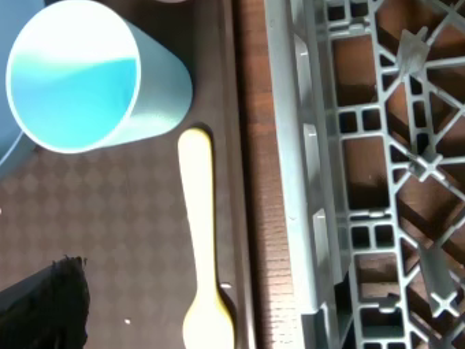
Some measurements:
Given the gripper's current pointing direction, how far ahead of the fingertips is the spoon at (208, 325) (centimetres)? Reply in plain English. Answer: The along-axis distance from the fingertips to the spoon at (208, 325) works out to 13.4 cm.
Operator question: how far should I jog the arm left/right and up/down to center on the spoon at (208, 325) (centimetres)? Reply in plain English. Answer: Pointing the fingers straight at the spoon at (208, 325) calls for a shift of 5.7 cm to the left and 15.8 cm down.
